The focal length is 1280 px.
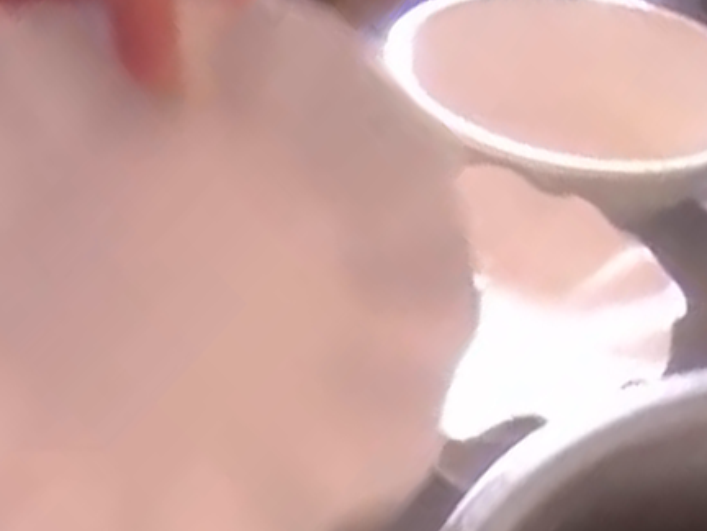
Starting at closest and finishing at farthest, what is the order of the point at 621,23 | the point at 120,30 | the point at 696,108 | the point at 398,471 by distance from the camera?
the point at 398,471 < the point at 120,30 < the point at 696,108 < the point at 621,23

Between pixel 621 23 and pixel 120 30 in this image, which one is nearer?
pixel 120 30

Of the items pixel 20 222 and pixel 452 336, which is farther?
pixel 20 222

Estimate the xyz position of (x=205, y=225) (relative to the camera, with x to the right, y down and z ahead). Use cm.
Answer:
(-5.2, -1.4, 45.2)

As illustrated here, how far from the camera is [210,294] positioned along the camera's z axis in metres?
0.44

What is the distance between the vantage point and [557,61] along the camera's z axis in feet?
2.80

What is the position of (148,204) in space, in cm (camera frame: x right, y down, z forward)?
(-7.3, -2.2, 45.5)

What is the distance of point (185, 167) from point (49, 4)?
0.241 ft

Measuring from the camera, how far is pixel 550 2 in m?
0.85

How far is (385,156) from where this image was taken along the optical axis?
1.435 feet

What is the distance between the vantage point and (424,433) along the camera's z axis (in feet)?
1.32

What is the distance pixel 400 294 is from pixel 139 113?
11.3 centimetres

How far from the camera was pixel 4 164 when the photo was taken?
45.3 centimetres

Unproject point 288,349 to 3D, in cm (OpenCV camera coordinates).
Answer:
(-2.2, 2.8, 43.1)

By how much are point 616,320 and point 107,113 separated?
0.965 ft

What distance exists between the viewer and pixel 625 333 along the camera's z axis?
2.060 feet

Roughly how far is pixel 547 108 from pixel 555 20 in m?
0.06

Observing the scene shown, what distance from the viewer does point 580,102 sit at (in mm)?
832

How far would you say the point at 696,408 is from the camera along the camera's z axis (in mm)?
458

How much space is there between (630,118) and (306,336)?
417 mm

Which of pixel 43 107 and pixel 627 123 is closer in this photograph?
pixel 43 107

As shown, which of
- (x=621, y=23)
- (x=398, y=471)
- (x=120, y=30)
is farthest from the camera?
(x=621, y=23)

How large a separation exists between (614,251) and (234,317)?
0.895 feet
